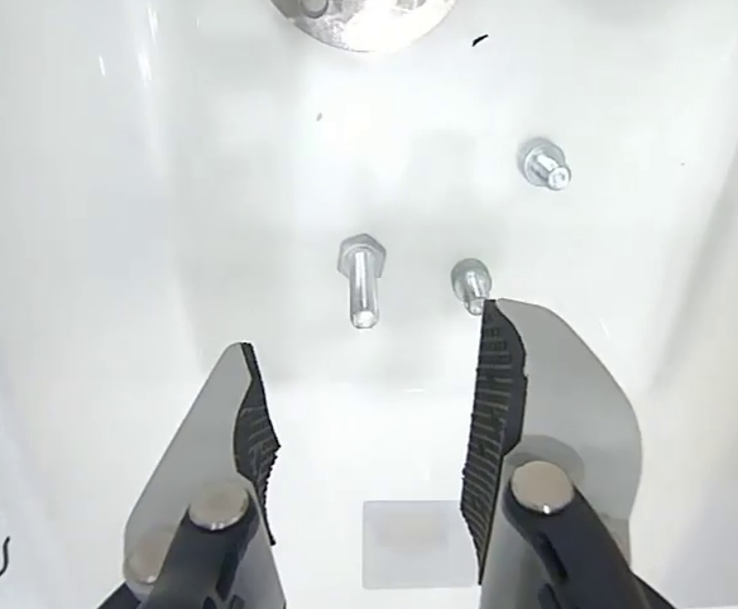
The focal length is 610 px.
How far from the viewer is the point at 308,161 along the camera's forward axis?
18.0cm

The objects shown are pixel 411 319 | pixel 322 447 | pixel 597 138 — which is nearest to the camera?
pixel 597 138

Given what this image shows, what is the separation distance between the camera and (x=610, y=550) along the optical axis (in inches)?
2.96

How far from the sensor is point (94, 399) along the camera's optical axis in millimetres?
218

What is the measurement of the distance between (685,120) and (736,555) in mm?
129

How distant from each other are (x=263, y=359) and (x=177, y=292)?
0.117 ft

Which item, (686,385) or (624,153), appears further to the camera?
(686,385)

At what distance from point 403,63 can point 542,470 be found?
12.1 cm

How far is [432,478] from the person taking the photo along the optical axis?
0.793 ft

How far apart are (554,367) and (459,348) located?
0.11 m

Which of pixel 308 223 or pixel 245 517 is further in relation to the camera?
pixel 308 223

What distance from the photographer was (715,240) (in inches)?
7.60

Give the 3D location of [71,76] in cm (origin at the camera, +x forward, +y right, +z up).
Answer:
(16.9, -7.9, 5.9)

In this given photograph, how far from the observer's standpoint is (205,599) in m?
0.07

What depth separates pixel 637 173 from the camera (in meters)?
0.18

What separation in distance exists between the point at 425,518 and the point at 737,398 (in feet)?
0.48

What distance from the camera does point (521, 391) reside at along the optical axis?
0.331 ft

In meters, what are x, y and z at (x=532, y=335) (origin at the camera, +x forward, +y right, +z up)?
(0.110, 0.028, -0.006)

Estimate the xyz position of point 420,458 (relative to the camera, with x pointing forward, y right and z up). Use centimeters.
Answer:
(23.6, 1.7, -6.1)

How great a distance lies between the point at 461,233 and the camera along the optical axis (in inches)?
7.50

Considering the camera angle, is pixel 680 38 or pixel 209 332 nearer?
pixel 680 38

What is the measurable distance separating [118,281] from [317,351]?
66 millimetres

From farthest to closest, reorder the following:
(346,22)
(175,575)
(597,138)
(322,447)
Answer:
1. (322,447)
2. (597,138)
3. (346,22)
4. (175,575)
